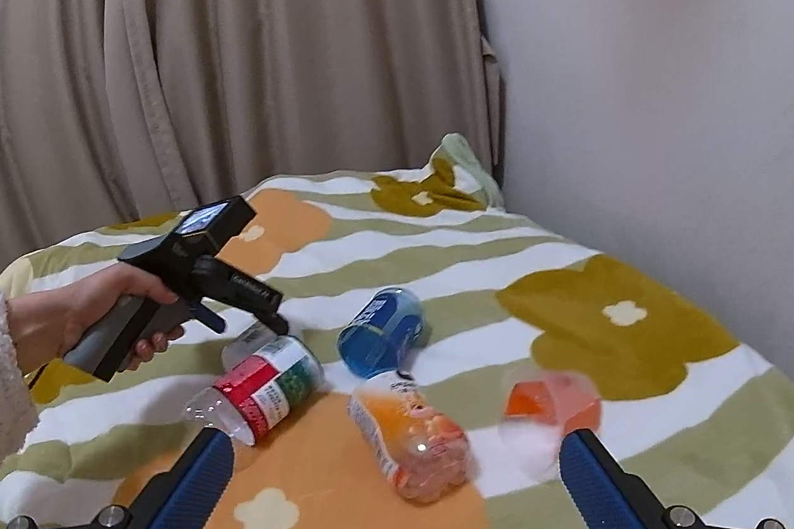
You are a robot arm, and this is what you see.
Before I do anything, I need to know how wide the blue cup is. In mm, please. Number only.

59

In this picture, how far from the camera is the blue cup (mm)? Number only.

344

Next: overall length of the blue cup. In mm, please. Number only.

99

